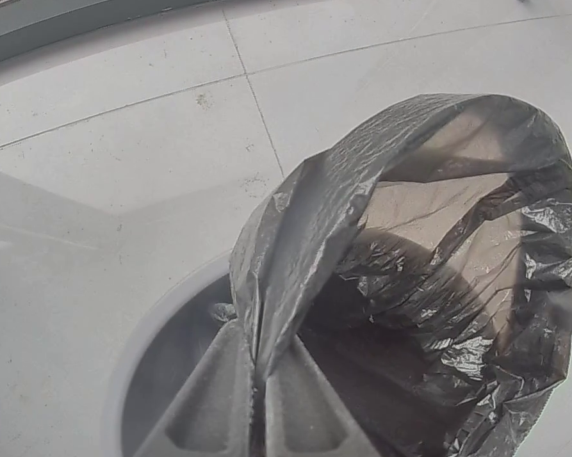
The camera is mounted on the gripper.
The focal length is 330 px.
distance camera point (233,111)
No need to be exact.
About 41 centimetres.

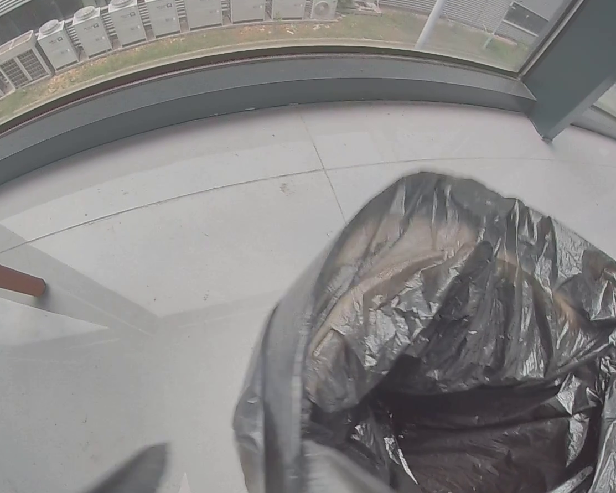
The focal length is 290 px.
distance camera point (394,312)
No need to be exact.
About 12 centimetres.

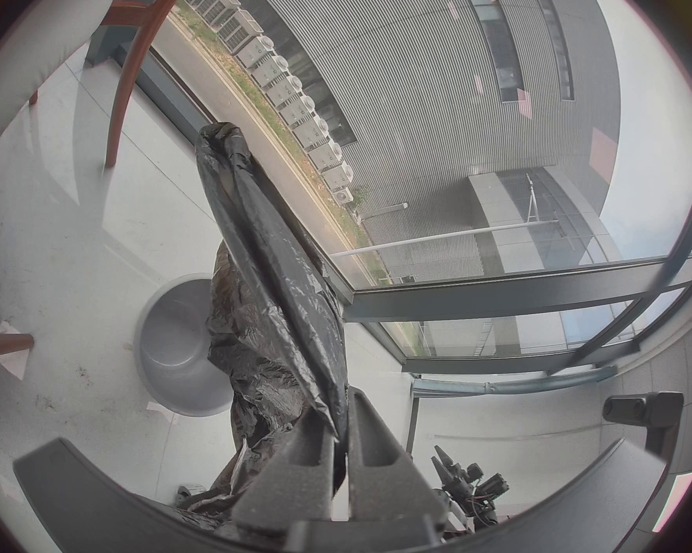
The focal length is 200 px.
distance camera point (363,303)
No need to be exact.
About 109 centimetres.

